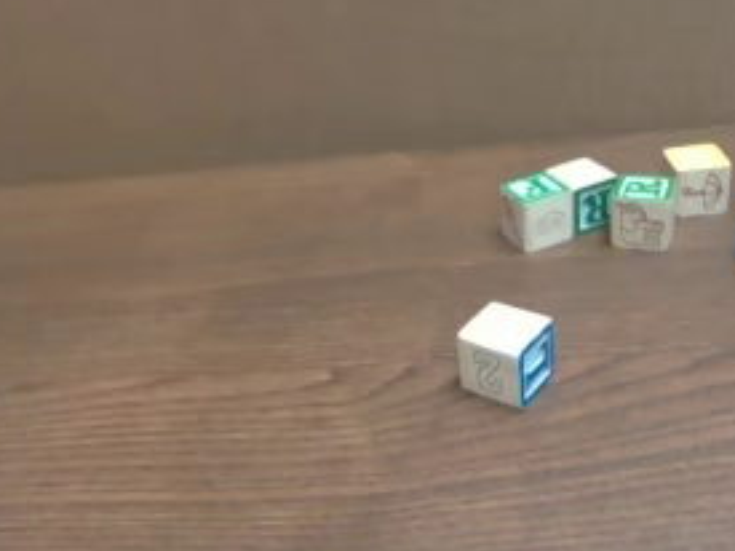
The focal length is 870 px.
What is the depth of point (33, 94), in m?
0.662
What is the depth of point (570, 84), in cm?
59.4
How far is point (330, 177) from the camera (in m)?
0.598
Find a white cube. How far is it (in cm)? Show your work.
Position in the image: (509, 349)
Endpoints: (457, 337), (554, 369)
Span in pixels = √((554 − 457)² + (369 − 337)²) = 102 px
Physical span ≈ 4.4 cm
Depth = focal length × physical span / span in pixels = 870 × 4.4 / 102 = 37.5 cm
